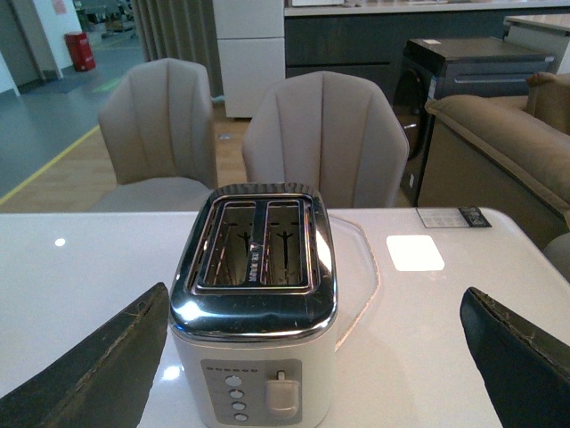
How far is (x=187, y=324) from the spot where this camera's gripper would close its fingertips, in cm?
21.4

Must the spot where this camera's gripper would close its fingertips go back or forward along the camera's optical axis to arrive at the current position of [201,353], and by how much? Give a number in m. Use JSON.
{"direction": "forward", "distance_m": 0.187}

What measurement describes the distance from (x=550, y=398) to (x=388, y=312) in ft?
1.599

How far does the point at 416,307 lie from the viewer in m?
0.544

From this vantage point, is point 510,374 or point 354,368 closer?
point 510,374

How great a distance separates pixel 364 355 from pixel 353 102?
83.0 centimetres

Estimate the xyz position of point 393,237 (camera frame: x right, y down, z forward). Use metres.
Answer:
(0.210, 0.038, 0.689)

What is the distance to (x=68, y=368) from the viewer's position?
0.220ft

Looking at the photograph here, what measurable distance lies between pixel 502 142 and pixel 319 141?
27.15 inches

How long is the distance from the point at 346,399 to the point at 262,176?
0.768 m

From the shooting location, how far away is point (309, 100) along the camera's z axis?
1102mm

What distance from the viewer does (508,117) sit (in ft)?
4.362

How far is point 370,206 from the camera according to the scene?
3.848ft

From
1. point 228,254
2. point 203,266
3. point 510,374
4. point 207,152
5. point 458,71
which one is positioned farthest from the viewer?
point 458,71

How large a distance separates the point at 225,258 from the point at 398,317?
0.917ft

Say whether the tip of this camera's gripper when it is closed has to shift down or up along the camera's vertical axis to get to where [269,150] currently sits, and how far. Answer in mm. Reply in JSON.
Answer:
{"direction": "up", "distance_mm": 230}

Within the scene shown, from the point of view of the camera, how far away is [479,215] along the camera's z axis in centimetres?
74.5

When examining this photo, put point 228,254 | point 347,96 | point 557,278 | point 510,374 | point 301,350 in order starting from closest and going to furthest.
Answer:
point 510,374
point 301,350
point 228,254
point 557,278
point 347,96

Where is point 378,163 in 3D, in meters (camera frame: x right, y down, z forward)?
(0.291, -0.168, 1.100)

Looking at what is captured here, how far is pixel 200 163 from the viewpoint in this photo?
1460 millimetres

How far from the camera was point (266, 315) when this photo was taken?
291 millimetres

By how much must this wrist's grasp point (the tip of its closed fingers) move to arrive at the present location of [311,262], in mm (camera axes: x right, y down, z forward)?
(18, 21, 245)

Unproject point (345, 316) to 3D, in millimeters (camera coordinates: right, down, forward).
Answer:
(90, 147, 530)

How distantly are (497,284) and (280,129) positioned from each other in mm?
747

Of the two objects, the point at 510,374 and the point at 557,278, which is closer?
the point at 510,374

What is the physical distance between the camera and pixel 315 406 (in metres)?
0.355

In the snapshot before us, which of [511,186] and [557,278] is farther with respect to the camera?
[511,186]
